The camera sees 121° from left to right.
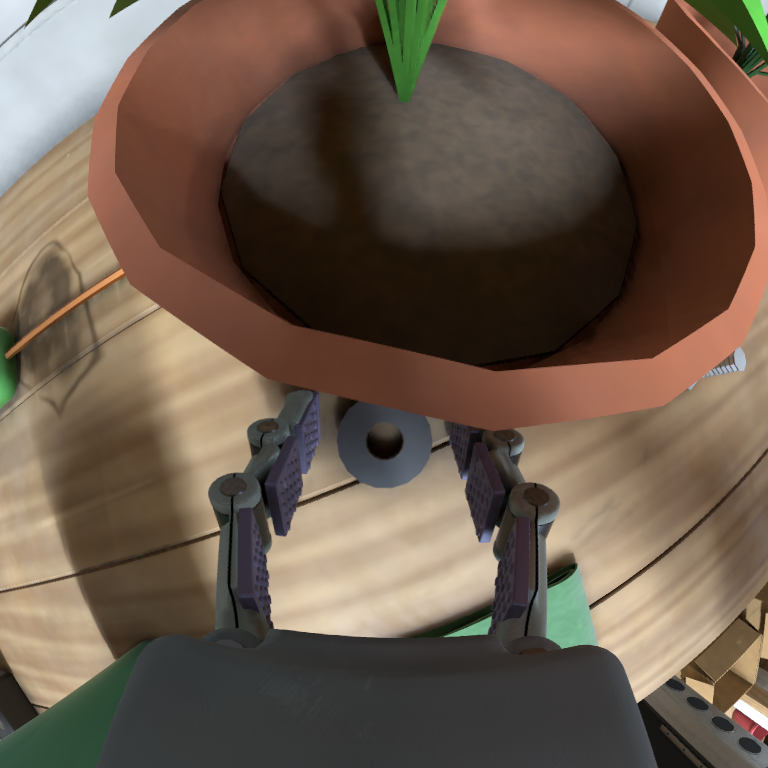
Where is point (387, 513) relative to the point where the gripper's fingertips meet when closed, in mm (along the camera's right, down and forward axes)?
(1, 37, 17)

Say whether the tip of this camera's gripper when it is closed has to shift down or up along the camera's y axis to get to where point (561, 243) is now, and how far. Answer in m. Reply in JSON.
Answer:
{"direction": "up", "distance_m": 0.058}

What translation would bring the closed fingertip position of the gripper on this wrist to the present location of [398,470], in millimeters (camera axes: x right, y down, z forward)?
(5, 15, 10)

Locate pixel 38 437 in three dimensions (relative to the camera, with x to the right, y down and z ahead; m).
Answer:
(-0.221, 0.034, 0.157)

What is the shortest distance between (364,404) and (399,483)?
3.6 cm

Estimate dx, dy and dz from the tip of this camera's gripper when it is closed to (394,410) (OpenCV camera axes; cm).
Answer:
(0.4, -1.0, 1.3)

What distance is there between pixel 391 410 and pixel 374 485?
32mm

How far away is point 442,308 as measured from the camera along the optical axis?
8.1 cm

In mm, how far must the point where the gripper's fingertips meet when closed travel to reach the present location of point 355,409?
21

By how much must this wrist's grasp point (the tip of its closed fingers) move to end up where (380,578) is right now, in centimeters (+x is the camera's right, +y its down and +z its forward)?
(-0.2, 6.9, 1.3)

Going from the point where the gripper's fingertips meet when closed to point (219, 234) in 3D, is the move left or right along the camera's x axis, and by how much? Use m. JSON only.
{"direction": "left", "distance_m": 0.042}

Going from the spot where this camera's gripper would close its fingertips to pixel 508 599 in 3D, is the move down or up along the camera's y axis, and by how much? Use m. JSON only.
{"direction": "down", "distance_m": 0.024}

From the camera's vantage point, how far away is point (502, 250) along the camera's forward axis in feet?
0.270

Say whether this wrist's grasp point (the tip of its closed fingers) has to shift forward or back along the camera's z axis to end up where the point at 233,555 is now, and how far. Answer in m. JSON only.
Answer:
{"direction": "back", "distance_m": 0.068}

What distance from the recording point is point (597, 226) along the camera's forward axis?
0.084 meters

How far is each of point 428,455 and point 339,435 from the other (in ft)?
0.125

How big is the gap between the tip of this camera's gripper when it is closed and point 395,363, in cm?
10.5

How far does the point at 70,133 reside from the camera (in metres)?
0.186

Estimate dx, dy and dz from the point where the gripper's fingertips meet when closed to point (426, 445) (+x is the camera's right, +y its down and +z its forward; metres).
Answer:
(0.017, 0.005, 0.011)

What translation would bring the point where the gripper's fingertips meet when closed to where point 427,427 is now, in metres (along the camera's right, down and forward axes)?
(0.017, -0.003, 0.012)
